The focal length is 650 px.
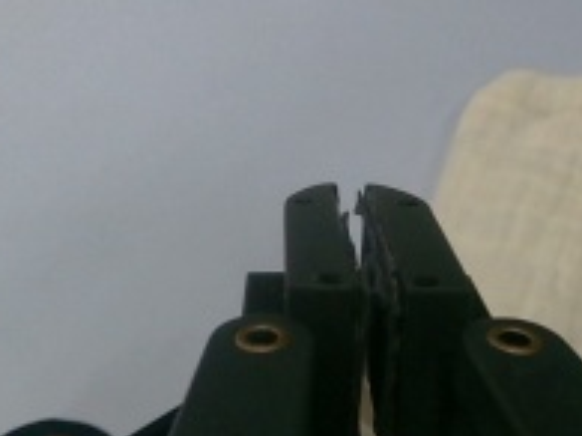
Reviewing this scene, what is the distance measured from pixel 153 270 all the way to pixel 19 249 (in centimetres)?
3.9

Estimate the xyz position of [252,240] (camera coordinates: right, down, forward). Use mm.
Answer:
(-10, 6, 175)

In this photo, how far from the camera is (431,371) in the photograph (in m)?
0.08

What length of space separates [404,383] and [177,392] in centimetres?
7.9

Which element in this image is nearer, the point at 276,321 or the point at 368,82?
the point at 276,321

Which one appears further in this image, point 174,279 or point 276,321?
point 174,279

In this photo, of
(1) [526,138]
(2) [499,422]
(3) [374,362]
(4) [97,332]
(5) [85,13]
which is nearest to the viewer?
(2) [499,422]

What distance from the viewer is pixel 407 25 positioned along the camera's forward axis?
22.6cm

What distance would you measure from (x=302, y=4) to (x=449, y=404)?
18.4 centimetres

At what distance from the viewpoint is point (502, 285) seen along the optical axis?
0.16 metres

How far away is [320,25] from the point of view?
0.751ft

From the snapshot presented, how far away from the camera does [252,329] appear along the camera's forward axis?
81 mm

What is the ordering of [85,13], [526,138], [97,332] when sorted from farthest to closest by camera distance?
[85,13], [526,138], [97,332]

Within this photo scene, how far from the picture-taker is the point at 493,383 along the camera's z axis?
69mm

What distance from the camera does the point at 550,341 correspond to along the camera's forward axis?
0.08m

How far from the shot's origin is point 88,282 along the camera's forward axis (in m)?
0.17

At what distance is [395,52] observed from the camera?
21.8cm

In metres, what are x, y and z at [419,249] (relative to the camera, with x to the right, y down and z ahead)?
(0.019, 0.005, 0.094)

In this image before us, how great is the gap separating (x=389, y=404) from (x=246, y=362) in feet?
0.08

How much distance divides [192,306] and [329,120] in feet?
0.24

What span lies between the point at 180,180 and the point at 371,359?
10.9 centimetres

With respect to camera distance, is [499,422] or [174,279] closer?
[499,422]

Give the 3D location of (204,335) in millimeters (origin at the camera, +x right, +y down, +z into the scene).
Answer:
(-21, 29, 158)
